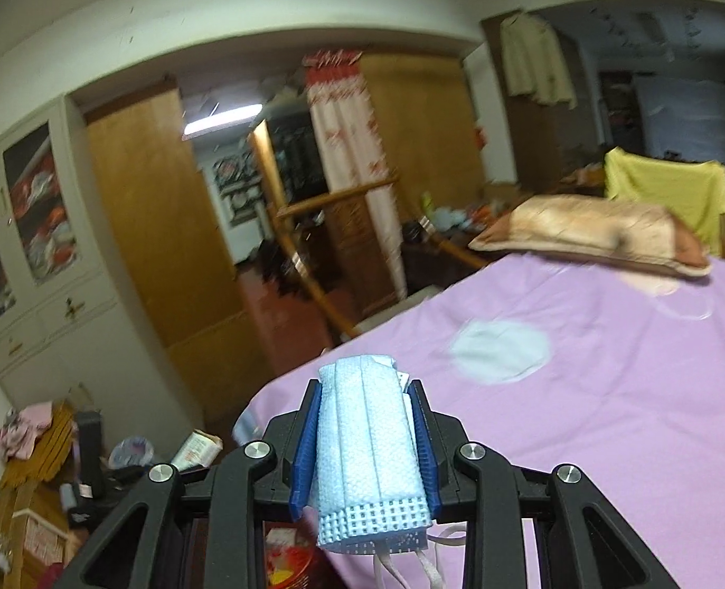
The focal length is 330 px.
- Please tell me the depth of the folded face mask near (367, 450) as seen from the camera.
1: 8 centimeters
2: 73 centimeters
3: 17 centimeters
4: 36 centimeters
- 1
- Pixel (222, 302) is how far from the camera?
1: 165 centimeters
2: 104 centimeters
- 1
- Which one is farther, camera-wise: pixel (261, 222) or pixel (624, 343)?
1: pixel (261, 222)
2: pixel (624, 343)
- 1
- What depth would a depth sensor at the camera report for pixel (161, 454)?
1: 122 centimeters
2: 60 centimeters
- 1
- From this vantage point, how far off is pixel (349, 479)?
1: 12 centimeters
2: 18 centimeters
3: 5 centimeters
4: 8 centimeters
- 4
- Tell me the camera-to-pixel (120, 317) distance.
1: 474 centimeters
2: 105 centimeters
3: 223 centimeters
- 2
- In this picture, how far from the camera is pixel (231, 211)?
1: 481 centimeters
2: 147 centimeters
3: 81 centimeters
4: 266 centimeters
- 1
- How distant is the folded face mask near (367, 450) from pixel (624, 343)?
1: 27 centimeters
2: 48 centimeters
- 2
